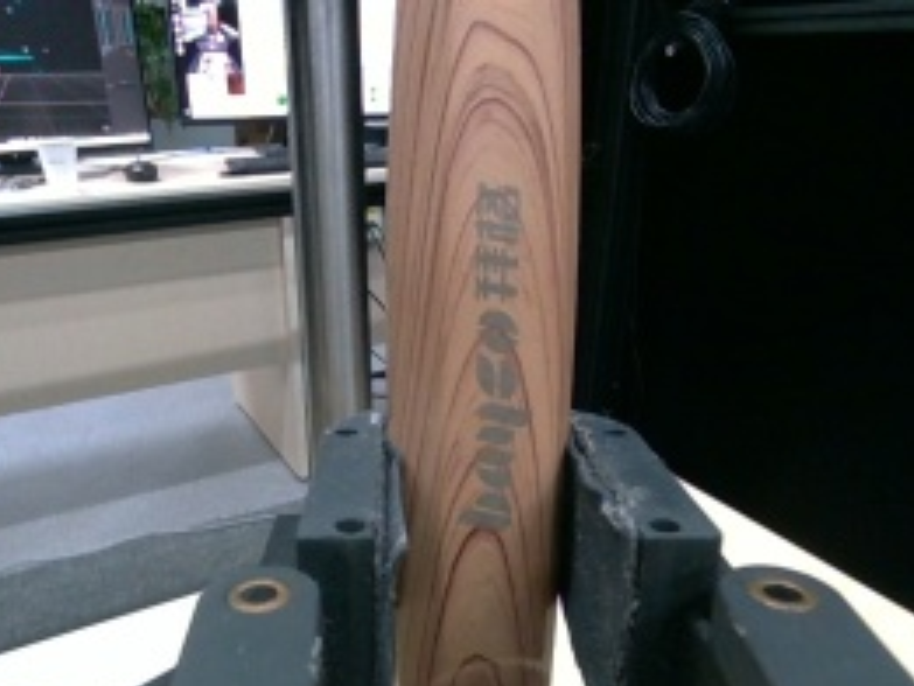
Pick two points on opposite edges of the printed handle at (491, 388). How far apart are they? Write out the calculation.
Real span ≈ 2.2 cm
Opposite edges: (390, 388), (569, 388)
Apparent span = 569 - 390 = 179 px
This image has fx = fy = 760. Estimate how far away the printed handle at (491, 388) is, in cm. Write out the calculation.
Depth = focal length · real span / apparent span = 760 · 2.2 / 179 = 9.3 cm
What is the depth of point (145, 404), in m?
2.48
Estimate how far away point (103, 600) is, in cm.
163.2
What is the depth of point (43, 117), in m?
1.75
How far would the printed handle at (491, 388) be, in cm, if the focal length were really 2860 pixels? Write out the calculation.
Depth = focal length · real span / apparent span = 2860 · 2.2 / 179 = 35.2 cm
